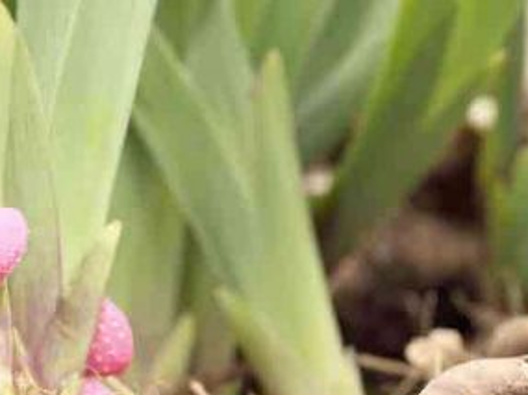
Q1. Need the closer of the glove fingertip at (112, 342) and the green leaf at (295, 262) to the camera. Format: JSON
A1. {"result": "glove fingertip"}

